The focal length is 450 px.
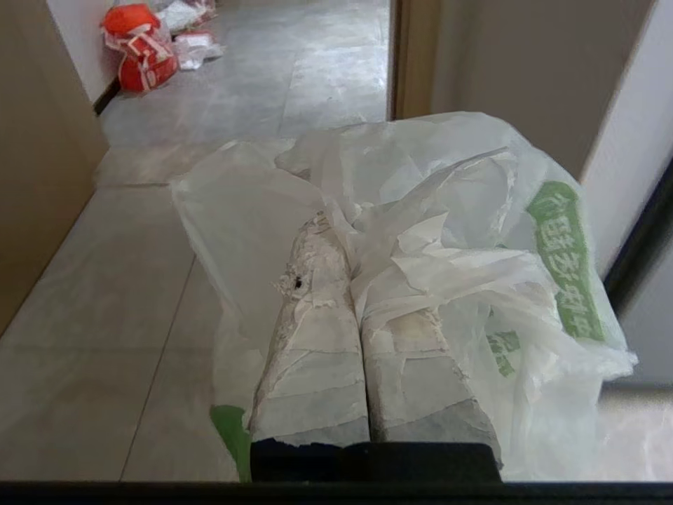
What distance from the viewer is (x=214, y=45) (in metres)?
2.110

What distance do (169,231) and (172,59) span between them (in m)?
1.094

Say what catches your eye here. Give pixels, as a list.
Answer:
- trash bag (460, 211)

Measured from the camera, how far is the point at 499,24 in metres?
0.833

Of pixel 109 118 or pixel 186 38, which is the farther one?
pixel 186 38

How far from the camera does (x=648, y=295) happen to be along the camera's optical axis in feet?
2.186

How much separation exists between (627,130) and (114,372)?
965 millimetres

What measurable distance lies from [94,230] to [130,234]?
0.389 ft

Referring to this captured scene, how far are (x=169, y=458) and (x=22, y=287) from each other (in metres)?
0.609

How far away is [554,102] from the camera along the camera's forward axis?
2.110ft

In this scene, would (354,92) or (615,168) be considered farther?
(354,92)

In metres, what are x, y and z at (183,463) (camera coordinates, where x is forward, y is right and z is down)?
(0.782, -0.272, 0.374)

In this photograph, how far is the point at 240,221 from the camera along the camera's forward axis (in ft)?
0.689

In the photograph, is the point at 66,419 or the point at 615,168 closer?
the point at 615,168

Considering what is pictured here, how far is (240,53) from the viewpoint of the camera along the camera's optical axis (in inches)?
84.50

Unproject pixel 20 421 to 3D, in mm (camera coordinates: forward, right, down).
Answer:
(843, -620, 331)

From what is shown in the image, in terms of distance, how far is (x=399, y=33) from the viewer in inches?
44.19

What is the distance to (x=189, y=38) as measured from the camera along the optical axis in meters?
2.067
